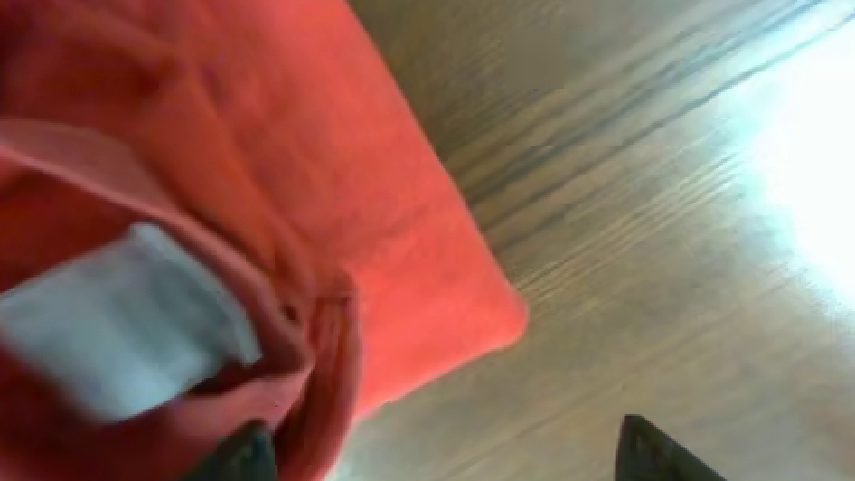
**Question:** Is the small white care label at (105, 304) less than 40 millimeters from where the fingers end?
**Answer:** no

